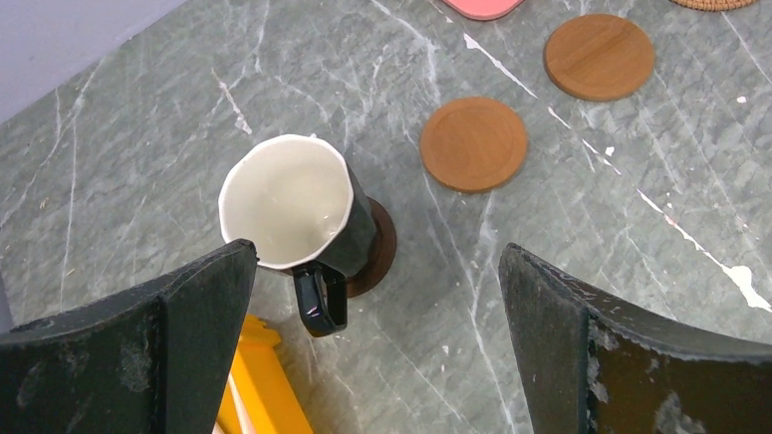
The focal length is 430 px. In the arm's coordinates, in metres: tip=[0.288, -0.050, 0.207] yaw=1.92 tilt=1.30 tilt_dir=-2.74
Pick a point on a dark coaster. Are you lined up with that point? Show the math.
Dark coaster: at (385, 255)
Spot straight below the gripper: (436, 322)
Gap right in the image: about -0.038 m
Gap up in the image: about 0.052 m
Image right, in the arm's axes = (cos(yaw), sin(yaw)) = (cos(1.92), sin(1.92)) = (-0.342, 0.940)
Image up, in the arm's axes = (-sin(yaw), cos(yaw)) = (-0.940, -0.342)
Move = gap right * image right + gap up * image up = -0.038 * (-0.342, 0.940) + 0.052 * (-0.940, -0.342) = (-0.036, -0.054) m
New position = tip + move = (0.288, -0.050) + (-0.036, -0.054) = (0.252, -0.104) m
Distance to move = sqrt((-0.036)^2 + (-0.054)^2) = 0.065 m
Lined up (within 0.02 m)? 0.065 >= 0.02, so no
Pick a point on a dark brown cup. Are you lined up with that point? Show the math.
Dark brown cup: at (289, 204)
Spot straight below the gripper: (436, 322)
Gap right in the image: about -0.088 m
Gap up in the image: about 0.068 m
Image right, in the arm's axes = (cos(yaw), sin(yaw)) = (cos(1.92), sin(1.92)) = (-0.342, 0.940)
Image up, in the arm's axes = (-sin(yaw), cos(yaw)) = (-0.940, -0.342)
Move = gap right * image right + gap up * image up = -0.088 * (-0.342, 0.940) + 0.068 * (-0.940, -0.342) = (-0.034, -0.106) m
New position = tip + move = (0.288, -0.050) + (-0.034, -0.106) = (0.254, -0.156) m
Distance to move = sqrt((-0.034)^2 + (-0.106)^2) = 0.111 m
Lined up (within 0.02 m)? 0.111 >= 0.02, so no
